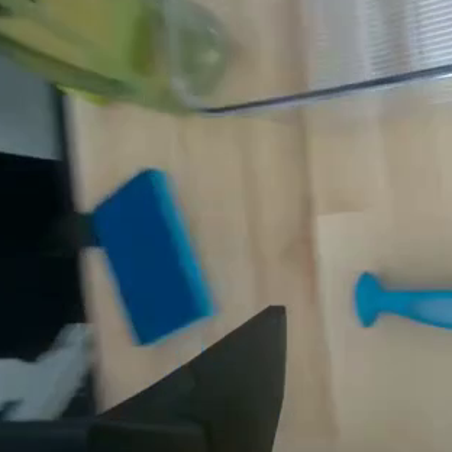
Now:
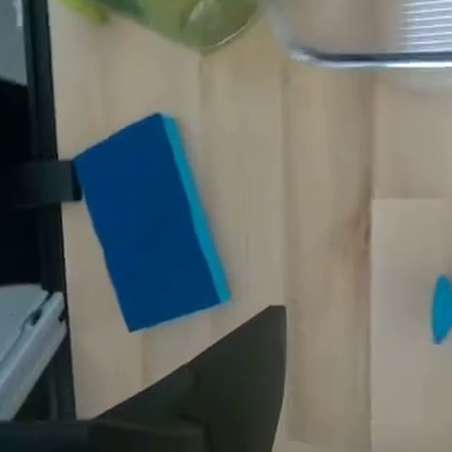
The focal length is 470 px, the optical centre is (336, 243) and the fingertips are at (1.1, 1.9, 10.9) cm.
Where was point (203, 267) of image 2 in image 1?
[188, 288]
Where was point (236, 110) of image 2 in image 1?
[207, 160]
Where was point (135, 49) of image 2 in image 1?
[131, 122]
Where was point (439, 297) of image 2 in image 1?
[367, 288]
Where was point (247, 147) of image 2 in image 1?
[217, 187]
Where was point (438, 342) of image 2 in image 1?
[369, 326]
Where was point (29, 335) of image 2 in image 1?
[64, 361]
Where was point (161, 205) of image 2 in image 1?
[157, 240]
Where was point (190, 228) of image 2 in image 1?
[176, 257]
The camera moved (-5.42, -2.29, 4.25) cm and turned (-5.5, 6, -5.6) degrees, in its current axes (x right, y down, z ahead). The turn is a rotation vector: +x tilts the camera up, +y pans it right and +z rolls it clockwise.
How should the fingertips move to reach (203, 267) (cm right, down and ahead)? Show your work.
In image 1: (188, 288)
Lens distortion: small
Corrected for the turn = (188, 288) rotated by (5.5, -6, 5.6) degrees = (131, 226)
Disparity in x = 131 - 203 = -72 px
Pixels from centre = 131 - 336 = -205 px
Depth = (focal length · move right - pixels from centre · move ahead) / disparity = (470 · (-5.42) - (-205) · 4.25) / (-72) = (-2547.4 - (-871.25)) / (-72) = -1676.15 / (-72) = 23.3 cm
Right of the camera = (x - centre x) · depth / focal length = (203 - 336) · 23.3 / 470 = -6.6 cm
Down from the camera = (y - centre y) · depth / focal length = (267 - 243) · 23.3 / 470 = 1.2 cm
Offset = (right, down, depth) - fingertips = (-6.6, 1.2, 23.3) - (1.1, 1.9, 10.9) = (-7.7, -0.7, 12.4) cm
Between the fingers? no
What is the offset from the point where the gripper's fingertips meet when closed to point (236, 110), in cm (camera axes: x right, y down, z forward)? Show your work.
In image 1: (207, 160)
Lens distortion: small
Corrected for the turn = (207, 160) rotated by (5.5, -6, 5.6) degrees = (160, 93)
Disparity in x = 160 - 236 = -76 px
Pixels from centre = 160 - 336 = -176 px
Depth = (focal length · move right - pixels from centre · move ahead) / disparity = (470 · (-5.42) - (-176) · 4.25) / (-76) = (-2547.4 - (-748)) / (-76) = -1799.4 / (-76) = 23.7 cm
Right of the camera = (x - centre x) · depth / focal length = (236 - 336) · 23.7 / 470 = -5.0 cm
Down from the camera = (y - centre y) · depth / focal length = (110 - 243) · 23.7 / 470 = -6.7 cm
Offset = (right, down, depth) - fingertips = (-5.0, -6.7, 23.7) - (1.1, 1.9, 10.9) = (-6.1, -8.6, 12.8) cm
Between the fingers? no
